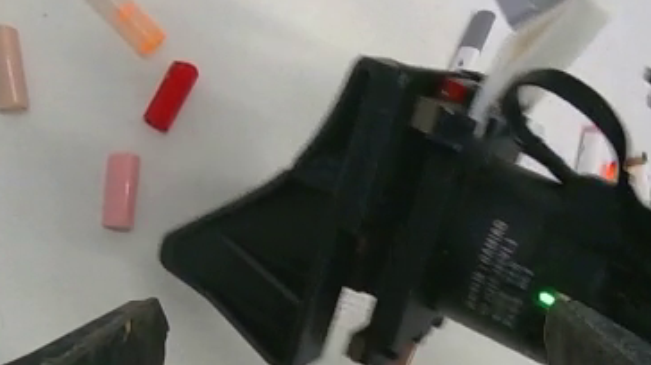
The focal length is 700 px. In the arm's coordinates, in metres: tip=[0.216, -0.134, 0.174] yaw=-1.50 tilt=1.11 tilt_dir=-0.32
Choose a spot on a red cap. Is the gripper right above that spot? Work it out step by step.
Red cap: pixel (181, 77)
Going straight down, the gripper lands at: (111, 307)
Offset right in the picture ≈ 0.024 m
Offset up in the picture ≈ 0.100 m
Picture right, in the arm's axes = (cos(yaw), sin(yaw)) = (cos(-1.50), sin(-1.50)) = (0.071, -0.997)
Picture up, in the arm's axes = (-sin(yaw), cos(yaw)) = (0.997, 0.071)
Move = offset right × picture right + offset up × picture up = 0.024 × (0.071, -0.997) + 0.100 × (0.997, 0.071) = (0.101, -0.017) m
Target = tip + move = (0.216, -0.134) + (0.101, -0.017) = (0.317, -0.151) m
Distance to move = √(0.101² + (-0.017)²) = 0.102 m
Lined up (within 0.02 m)? 0.102 ≥ 0.02, so no
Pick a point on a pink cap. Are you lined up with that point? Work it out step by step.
Pink cap: pixel (120, 185)
Going straight down, the gripper lands at: (111, 307)
Offset right in the picture ≈ 0.001 m
Offset up in the picture ≈ 0.050 m
Picture right, in the arm's axes = (cos(yaw), sin(yaw)) = (cos(-1.50), sin(-1.50)) = (0.071, -0.997)
Picture up, in the arm's axes = (-sin(yaw), cos(yaw)) = (0.997, 0.071)
Move = offset right × picture right + offset up × picture up = 0.001 × (0.071, -0.997) + 0.050 × (0.997, 0.071) = (0.050, 0.003) m
Target = tip + move = (0.216, -0.134) + (0.050, 0.003) = (0.266, -0.131) m
Distance to move = √(0.050² + 0.003²) = 0.050 m
Lined up (within 0.02 m)? 0.050 ≥ 0.02, so no
